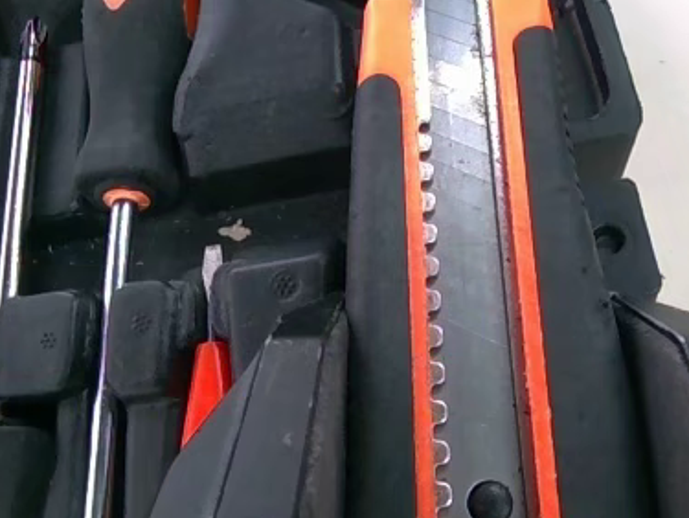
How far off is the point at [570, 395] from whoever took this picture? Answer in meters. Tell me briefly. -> Somewhere near 0.077 m.
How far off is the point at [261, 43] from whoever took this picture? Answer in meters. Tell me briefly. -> Somewhere near 0.144 m.
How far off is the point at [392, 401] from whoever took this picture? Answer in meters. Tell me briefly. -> Somewhere near 0.079 m.
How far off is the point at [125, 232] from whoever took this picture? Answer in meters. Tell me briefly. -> Somewhere near 0.144 m.
